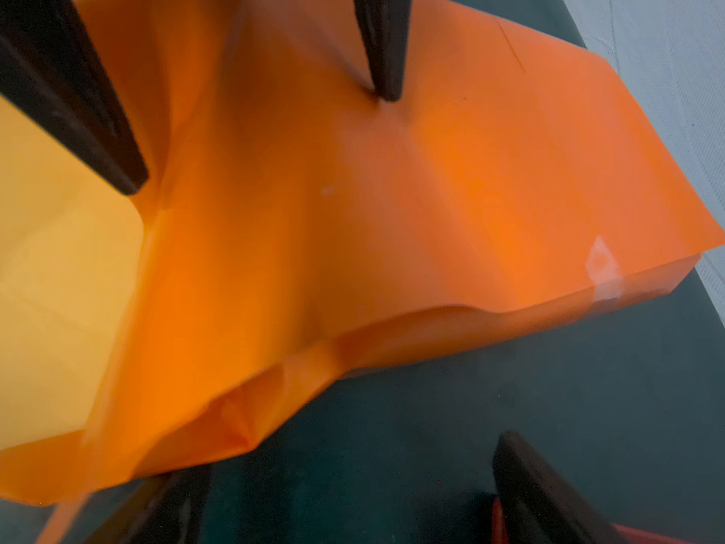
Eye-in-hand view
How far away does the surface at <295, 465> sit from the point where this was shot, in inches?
~5.4 in

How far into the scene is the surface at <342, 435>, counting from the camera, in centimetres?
~15.0 cm

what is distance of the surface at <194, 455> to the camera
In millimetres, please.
~82 mm

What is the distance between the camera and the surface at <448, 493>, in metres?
~0.166 m

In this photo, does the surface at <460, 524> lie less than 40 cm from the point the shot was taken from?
yep

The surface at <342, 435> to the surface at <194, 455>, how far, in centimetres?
~8.0 cm

